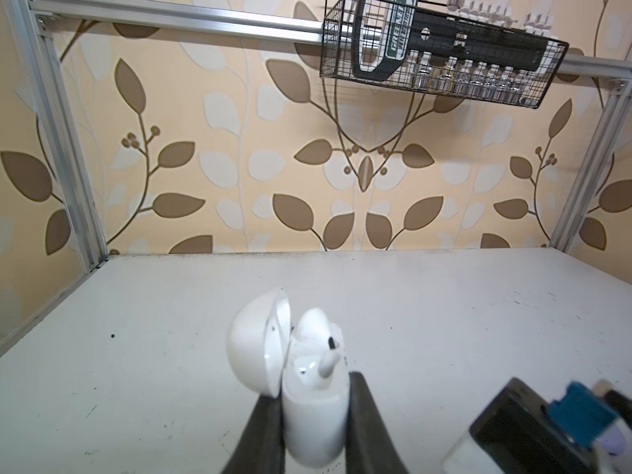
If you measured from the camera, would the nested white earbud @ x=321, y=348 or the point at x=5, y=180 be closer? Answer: nested white earbud @ x=321, y=348
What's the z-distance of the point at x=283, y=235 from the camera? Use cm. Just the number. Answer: 64.4
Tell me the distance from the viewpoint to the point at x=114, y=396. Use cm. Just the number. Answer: 29.0
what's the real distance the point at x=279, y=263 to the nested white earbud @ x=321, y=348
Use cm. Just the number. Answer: 49.3
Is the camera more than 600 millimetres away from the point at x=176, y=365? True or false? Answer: false
